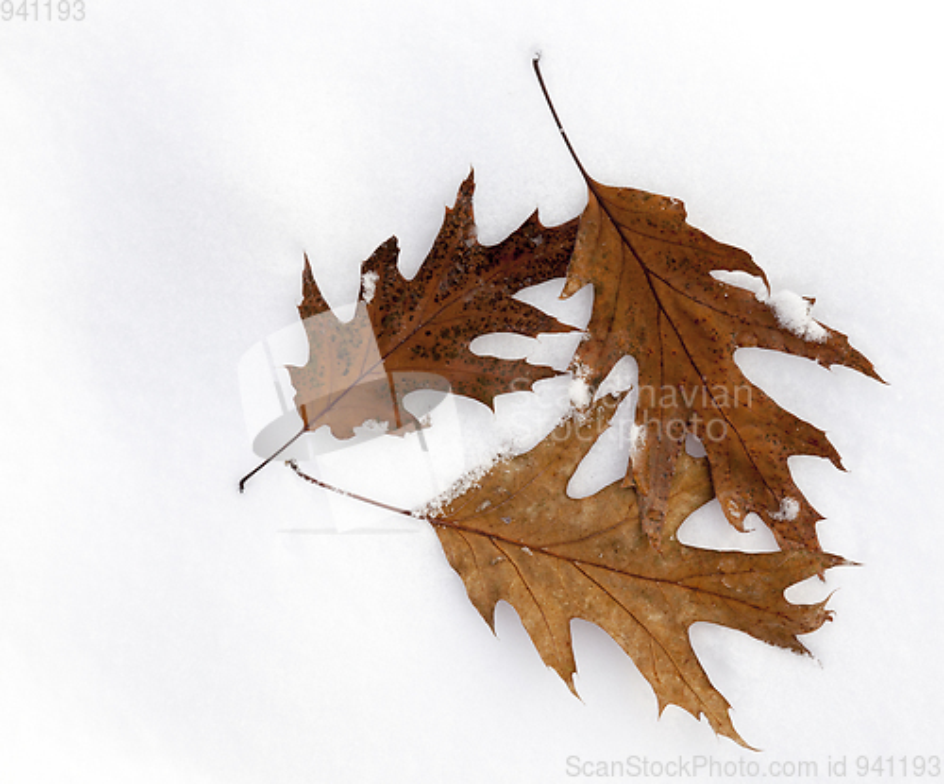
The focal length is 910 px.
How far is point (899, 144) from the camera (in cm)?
31.8
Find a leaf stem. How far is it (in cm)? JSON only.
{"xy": [557, 119], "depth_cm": 30.6}
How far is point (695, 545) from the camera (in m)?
0.313
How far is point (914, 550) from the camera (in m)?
0.314
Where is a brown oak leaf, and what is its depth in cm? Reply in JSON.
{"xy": [616, 569], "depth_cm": 29.9}
